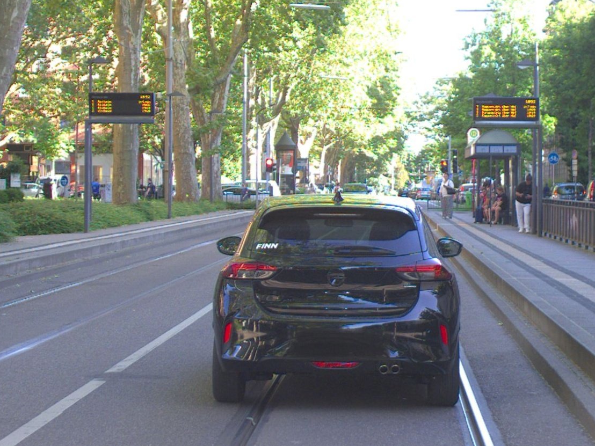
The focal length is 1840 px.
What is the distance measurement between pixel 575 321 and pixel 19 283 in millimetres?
11760

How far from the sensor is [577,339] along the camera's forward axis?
15399mm

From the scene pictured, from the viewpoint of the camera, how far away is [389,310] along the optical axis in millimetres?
11734

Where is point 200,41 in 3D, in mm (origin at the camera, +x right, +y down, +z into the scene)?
(-4220, -7805, 79477)

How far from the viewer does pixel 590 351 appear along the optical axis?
14.1 m

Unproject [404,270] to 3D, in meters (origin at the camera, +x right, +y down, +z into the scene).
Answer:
(0.69, 0.31, 11.83)

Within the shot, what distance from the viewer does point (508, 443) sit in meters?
10.8

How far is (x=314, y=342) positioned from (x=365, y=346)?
330 mm

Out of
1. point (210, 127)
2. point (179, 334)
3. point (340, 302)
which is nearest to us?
point (340, 302)

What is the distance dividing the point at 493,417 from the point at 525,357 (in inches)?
160

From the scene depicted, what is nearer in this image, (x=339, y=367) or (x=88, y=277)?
(x=339, y=367)

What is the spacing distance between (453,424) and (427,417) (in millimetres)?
239

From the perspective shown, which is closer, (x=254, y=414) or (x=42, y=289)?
(x=254, y=414)

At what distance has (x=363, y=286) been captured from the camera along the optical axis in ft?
38.7

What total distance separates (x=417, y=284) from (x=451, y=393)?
2.74 feet

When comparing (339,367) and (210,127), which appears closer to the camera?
(339,367)

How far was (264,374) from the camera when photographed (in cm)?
1172

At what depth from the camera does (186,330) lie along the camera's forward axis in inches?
735

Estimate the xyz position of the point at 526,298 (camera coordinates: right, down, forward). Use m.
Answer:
(2.73, 0.89, 21.87)

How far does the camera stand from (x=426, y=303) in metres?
11.8

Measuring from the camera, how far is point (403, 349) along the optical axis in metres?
11.7

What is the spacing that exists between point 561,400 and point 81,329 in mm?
7533

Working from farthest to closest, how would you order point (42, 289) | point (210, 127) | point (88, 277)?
point (210, 127)
point (88, 277)
point (42, 289)
